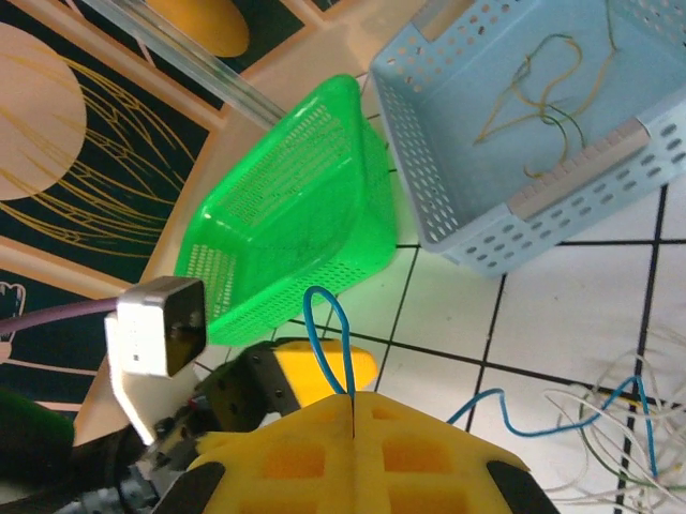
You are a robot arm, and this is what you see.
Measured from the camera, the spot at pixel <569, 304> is 293 millimeters away.
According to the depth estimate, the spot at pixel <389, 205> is 451 millimeters from the camera.
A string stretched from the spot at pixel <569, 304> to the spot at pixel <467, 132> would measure 214 millimeters.
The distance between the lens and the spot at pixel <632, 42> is 335 millimeters.
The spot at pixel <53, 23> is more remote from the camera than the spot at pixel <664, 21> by 333 millimeters.
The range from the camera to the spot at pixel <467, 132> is 430 millimeters.
